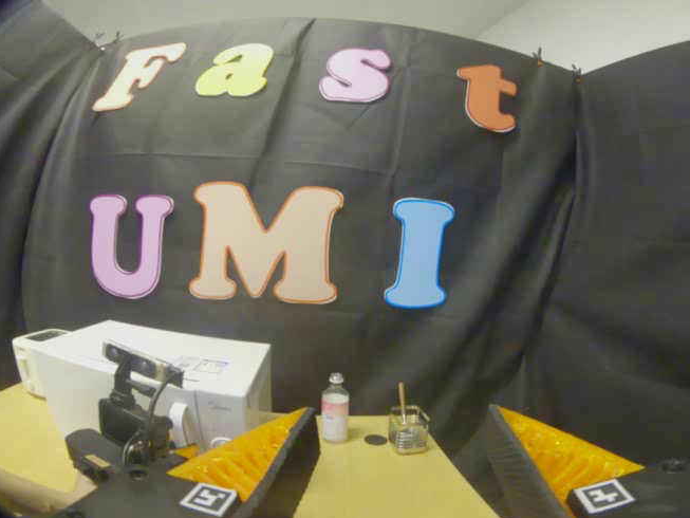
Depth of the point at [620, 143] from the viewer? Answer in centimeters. 60.1 centimeters
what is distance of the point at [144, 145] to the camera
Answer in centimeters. 78.4 centimeters
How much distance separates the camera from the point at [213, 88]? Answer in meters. 0.806 meters
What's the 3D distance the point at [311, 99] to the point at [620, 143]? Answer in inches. 32.8 inches
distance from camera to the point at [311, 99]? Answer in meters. 0.839 meters
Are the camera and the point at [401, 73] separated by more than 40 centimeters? yep
